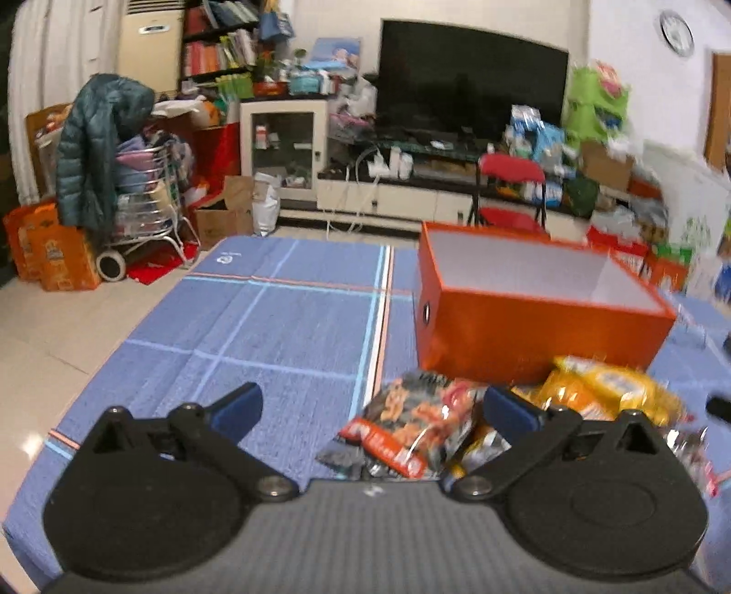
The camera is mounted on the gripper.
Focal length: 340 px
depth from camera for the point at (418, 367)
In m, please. That's 0.34 m.
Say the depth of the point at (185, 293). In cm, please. It's about 42 cm away.
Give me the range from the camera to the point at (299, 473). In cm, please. The point at (299, 473) sits about 23 cm away.
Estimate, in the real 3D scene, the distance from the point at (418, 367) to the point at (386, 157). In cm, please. My estimate is 142 cm.
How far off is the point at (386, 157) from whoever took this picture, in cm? Looks like 154 cm.
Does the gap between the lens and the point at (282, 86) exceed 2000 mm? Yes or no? no
